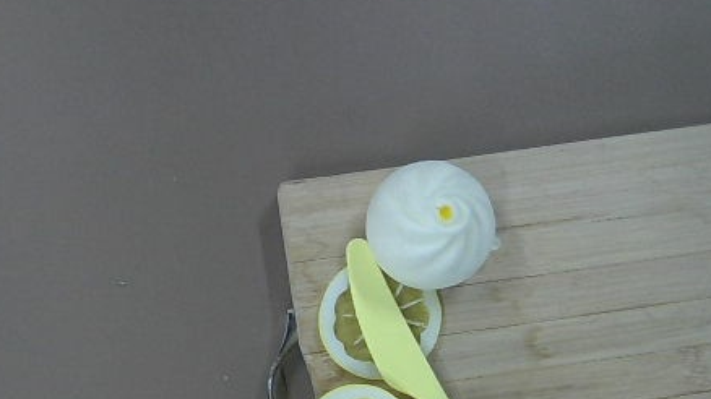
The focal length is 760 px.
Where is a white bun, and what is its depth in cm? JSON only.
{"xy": [430, 221], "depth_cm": 33.0}
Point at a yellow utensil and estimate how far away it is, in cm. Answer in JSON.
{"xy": [421, 386], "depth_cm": 35.1}
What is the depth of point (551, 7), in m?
0.397
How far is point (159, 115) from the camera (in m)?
0.385
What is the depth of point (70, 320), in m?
0.372
